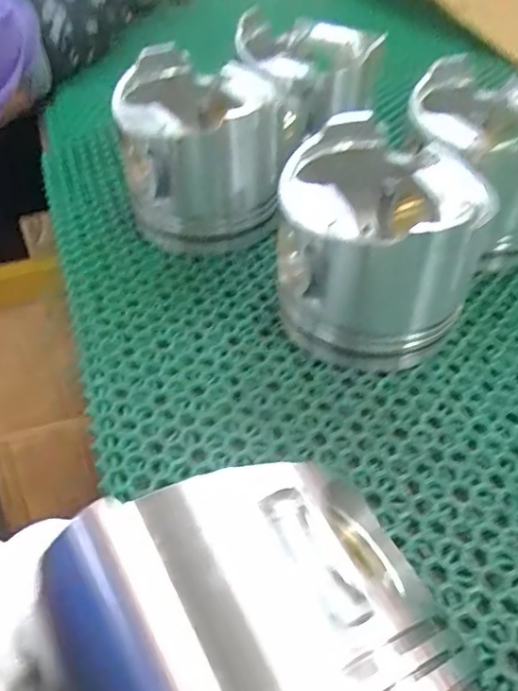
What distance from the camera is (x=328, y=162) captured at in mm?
327

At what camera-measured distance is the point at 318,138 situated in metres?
0.323

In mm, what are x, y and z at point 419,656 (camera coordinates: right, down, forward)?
(38, 74, 133)

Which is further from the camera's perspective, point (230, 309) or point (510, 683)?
point (230, 309)

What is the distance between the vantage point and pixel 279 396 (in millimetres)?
314

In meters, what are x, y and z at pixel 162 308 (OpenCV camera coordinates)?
(-0.062, -0.024, 0.361)

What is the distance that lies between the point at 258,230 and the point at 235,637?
311 mm

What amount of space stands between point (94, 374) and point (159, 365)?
37 mm

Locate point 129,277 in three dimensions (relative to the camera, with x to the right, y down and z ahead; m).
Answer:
(-0.088, -0.046, 0.381)

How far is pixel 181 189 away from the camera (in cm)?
37.2

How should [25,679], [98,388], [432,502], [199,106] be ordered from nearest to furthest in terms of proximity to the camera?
[25,679] < [432,502] < [98,388] < [199,106]

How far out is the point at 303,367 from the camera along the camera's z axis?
33.0 centimetres

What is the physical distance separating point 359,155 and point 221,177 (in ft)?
0.283

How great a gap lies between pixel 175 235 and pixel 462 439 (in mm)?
233

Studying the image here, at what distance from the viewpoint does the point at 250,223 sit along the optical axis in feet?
1.284

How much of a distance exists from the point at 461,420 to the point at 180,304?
184 millimetres

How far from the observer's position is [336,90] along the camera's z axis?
1.359ft

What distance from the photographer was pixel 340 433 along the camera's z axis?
11.76 inches

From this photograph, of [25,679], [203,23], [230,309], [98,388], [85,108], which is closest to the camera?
[25,679]

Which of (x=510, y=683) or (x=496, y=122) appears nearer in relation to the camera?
(x=510, y=683)

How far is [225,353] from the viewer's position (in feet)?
1.107

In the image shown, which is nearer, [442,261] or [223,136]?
[442,261]

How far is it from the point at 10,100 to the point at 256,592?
54.0 cm
